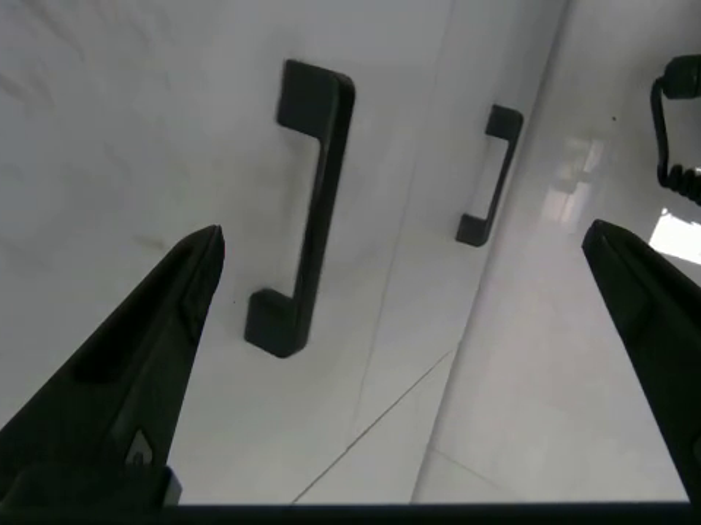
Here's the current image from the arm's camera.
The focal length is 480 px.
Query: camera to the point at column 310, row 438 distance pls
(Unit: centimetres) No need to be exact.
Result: 28
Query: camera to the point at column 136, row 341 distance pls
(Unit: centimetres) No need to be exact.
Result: 9
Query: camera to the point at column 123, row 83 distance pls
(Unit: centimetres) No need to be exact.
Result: 11
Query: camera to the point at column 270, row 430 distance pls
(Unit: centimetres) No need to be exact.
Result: 23
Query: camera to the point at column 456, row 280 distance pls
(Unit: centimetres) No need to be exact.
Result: 42
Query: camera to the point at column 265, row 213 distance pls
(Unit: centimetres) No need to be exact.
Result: 17
